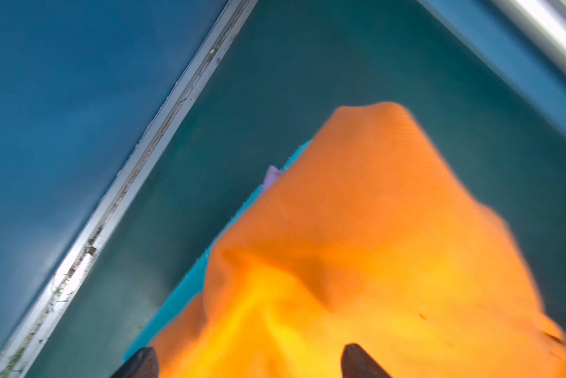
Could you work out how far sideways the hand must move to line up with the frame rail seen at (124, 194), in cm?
Best guess: 13.8 cm to the left.
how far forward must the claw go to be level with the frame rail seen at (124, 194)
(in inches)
Roughly 6.5 in ahead of the tips.
